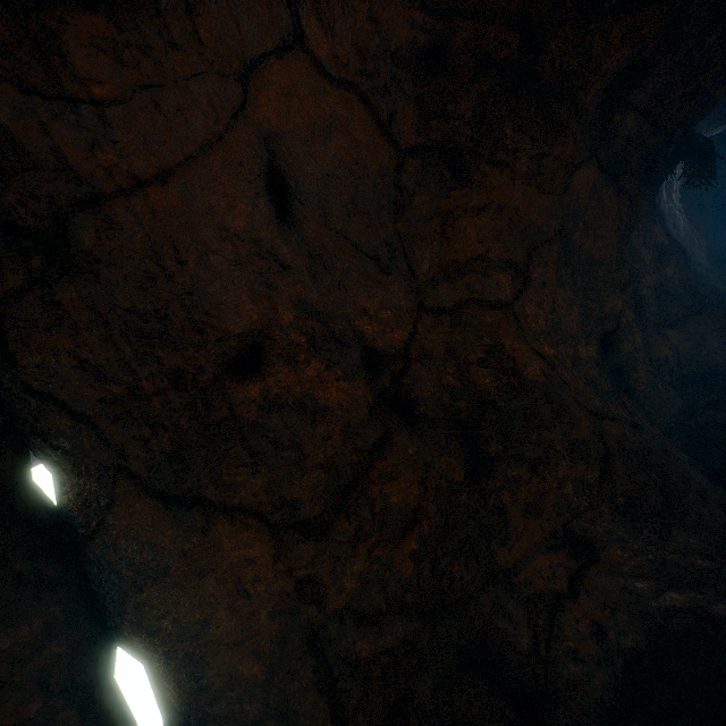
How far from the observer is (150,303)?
6.01 ft

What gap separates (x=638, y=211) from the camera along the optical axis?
19.0 ft

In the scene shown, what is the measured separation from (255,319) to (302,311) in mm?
389

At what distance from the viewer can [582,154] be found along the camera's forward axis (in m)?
4.34

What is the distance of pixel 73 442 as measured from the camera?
5.85ft

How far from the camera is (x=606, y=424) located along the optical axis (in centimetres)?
388

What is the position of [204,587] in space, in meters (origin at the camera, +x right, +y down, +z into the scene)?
(-0.79, 1.12, 1.82)

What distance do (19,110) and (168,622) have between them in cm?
236

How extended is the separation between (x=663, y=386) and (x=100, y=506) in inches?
292

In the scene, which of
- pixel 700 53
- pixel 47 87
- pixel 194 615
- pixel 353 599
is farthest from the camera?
pixel 700 53

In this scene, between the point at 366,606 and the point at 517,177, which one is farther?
the point at 517,177

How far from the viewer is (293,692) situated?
5.88ft

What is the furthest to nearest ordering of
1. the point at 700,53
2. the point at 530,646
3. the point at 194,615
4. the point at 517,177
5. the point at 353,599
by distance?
the point at 700,53, the point at 517,177, the point at 530,646, the point at 353,599, the point at 194,615

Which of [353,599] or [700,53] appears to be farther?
[700,53]

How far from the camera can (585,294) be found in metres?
5.34

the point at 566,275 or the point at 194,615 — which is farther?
the point at 566,275

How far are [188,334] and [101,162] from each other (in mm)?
849

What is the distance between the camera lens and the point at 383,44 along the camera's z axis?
2.39 m

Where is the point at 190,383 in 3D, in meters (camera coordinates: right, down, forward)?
(-0.92, 0.11, 1.93)

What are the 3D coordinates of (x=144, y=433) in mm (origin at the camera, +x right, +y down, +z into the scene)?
(-1104, 359, 1836)

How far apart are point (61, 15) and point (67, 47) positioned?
3.9 inches

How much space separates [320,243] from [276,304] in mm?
627

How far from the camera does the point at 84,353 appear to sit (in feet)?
5.62
